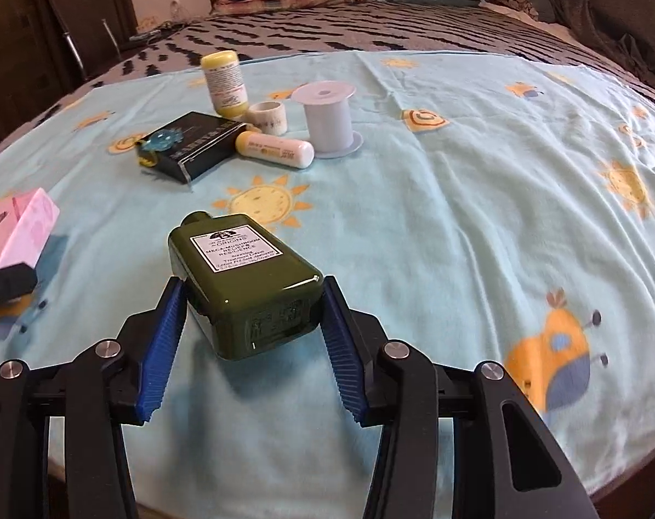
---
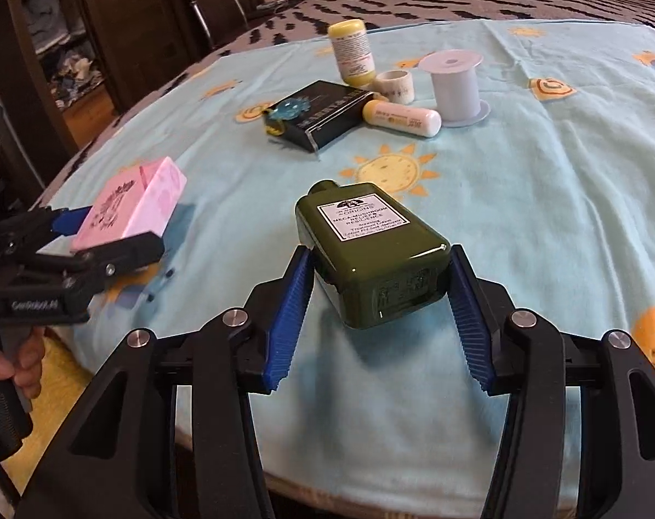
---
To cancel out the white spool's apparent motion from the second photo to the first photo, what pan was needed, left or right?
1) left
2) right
1)
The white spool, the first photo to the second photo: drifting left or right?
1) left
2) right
2)
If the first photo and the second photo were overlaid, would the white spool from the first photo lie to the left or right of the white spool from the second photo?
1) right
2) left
2)
